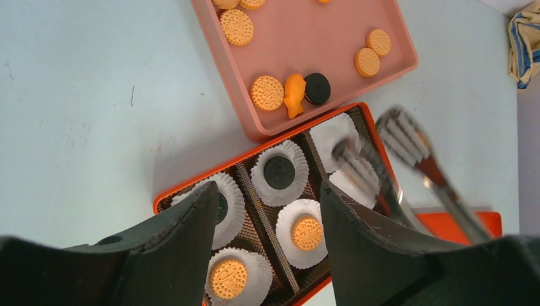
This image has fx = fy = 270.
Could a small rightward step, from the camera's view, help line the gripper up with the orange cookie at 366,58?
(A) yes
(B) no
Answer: A
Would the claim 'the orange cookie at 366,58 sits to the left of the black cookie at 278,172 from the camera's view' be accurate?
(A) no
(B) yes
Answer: A
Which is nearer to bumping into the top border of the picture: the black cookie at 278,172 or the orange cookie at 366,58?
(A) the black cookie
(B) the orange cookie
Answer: B
